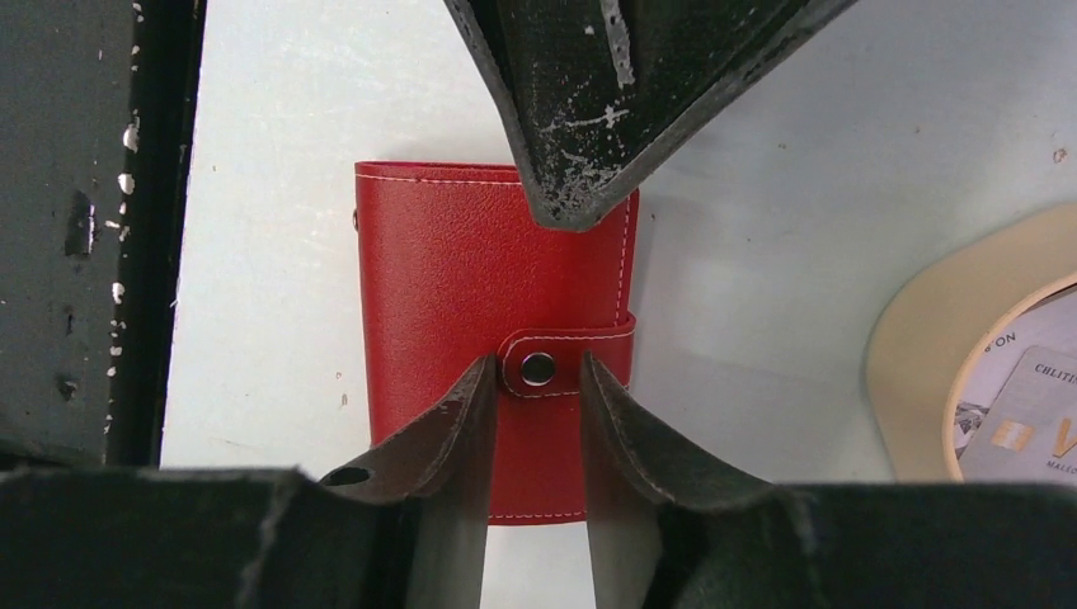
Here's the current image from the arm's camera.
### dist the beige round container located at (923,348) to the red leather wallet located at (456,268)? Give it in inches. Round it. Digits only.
5

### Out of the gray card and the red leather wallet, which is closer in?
red leather wallet

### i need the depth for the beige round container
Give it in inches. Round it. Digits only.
6

